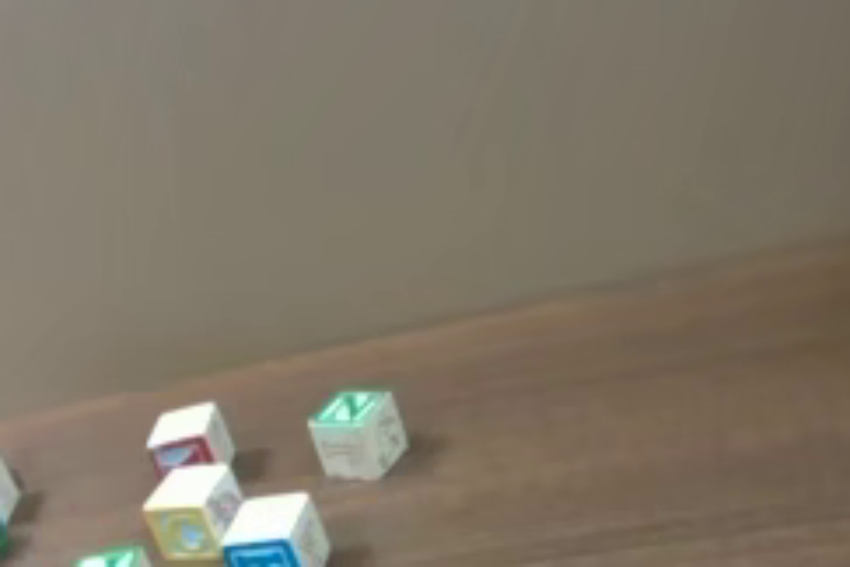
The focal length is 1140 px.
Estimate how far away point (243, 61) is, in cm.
58.3
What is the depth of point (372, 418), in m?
0.508
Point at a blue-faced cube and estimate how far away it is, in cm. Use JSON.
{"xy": [274, 540], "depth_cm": 43.8}
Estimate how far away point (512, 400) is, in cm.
54.2
